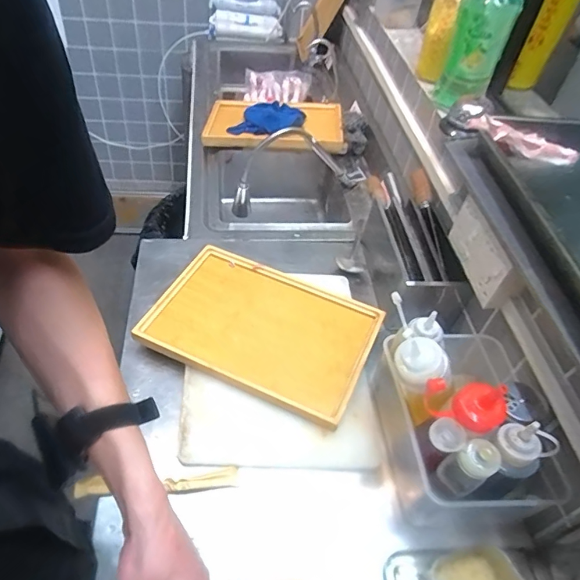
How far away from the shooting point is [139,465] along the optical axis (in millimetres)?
375

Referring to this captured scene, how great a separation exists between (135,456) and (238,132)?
46.57 inches

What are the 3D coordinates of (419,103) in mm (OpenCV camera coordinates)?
(282, -410, 1139)

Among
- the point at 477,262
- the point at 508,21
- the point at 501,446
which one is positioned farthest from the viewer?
the point at 508,21

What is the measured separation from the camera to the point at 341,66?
71.24 inches

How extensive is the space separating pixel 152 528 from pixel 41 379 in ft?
0.55

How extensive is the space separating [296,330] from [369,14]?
3.841 ft

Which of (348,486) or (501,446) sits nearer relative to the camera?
(501,446)

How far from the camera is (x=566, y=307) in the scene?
58.8 centimetres

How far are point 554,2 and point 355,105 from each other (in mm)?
539

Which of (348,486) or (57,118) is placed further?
(348,486)

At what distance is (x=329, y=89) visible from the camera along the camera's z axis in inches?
67.75

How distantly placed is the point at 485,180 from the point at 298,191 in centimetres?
76.5

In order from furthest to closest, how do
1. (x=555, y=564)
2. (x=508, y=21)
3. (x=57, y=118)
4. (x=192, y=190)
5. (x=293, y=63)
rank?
(x=293, y=63)
(x=192, y=190)
(x=508, y=21)
(x=555, y=564)
(x=57, y=118)

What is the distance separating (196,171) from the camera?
1239 millimetres

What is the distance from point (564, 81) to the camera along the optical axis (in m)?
1.98

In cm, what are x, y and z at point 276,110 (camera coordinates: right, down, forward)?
(-5.0, -50.4, 140.0)

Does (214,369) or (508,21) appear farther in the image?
(508,21)

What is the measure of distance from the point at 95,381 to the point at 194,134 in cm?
110.7

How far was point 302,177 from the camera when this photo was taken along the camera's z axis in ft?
4.91

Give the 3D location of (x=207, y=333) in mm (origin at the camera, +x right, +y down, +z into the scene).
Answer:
(-149, 80, 807)

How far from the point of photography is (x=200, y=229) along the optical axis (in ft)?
3.53

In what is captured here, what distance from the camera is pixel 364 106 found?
1.52 metres
